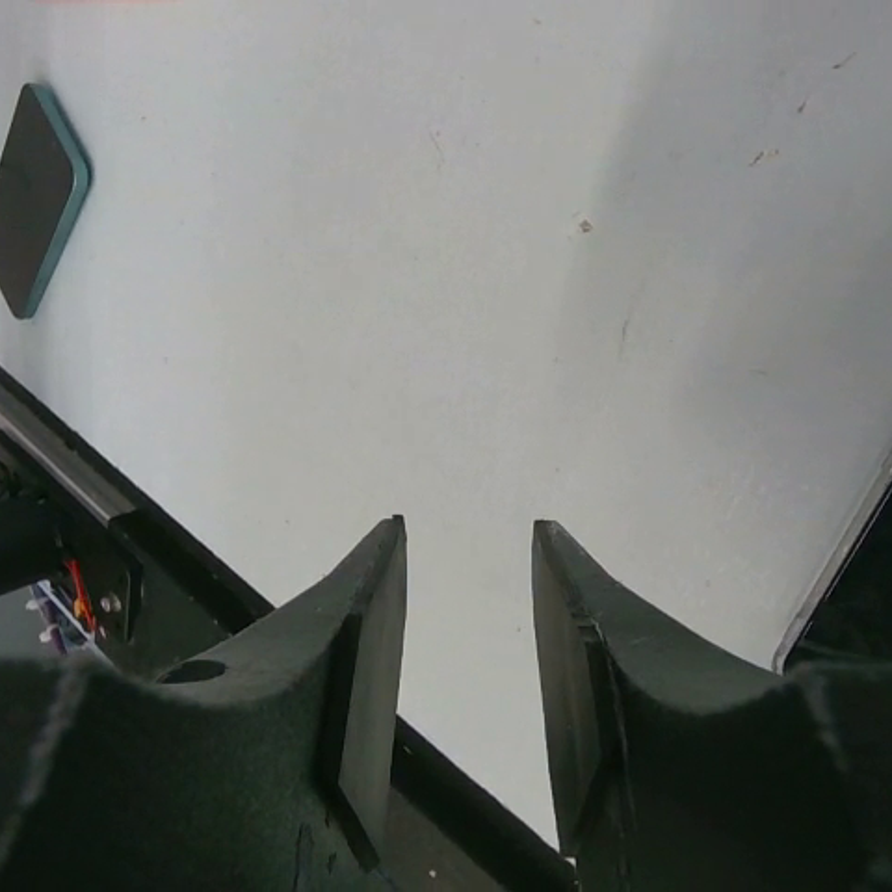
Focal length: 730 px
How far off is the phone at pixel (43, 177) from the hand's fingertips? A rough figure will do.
407 mm
